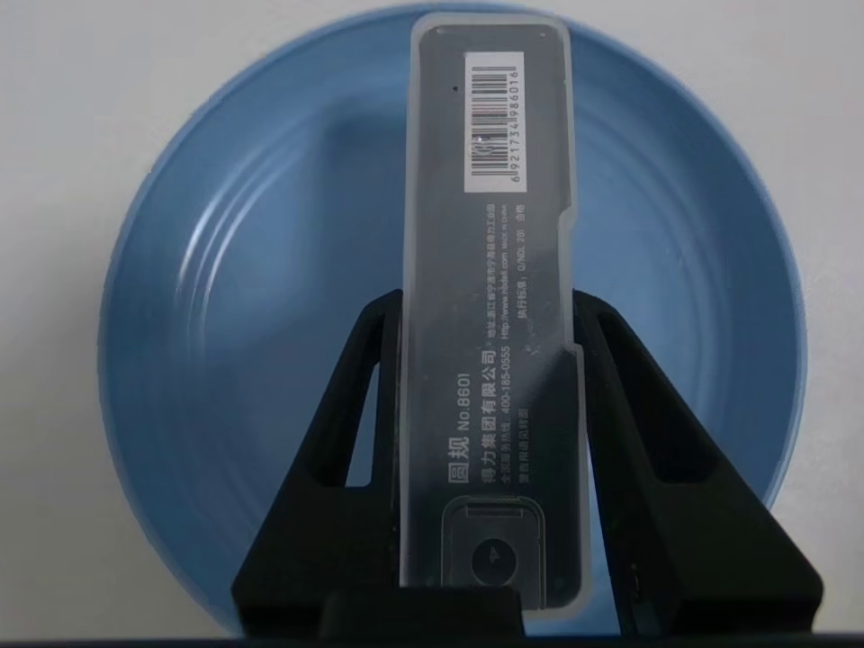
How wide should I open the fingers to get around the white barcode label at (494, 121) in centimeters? About 1.2 centimetres.
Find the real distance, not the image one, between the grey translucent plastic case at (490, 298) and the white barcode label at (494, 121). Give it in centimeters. Best guess: 3.6 centimetres.
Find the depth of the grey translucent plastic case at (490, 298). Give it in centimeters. Looks like 11.1 centimetres.
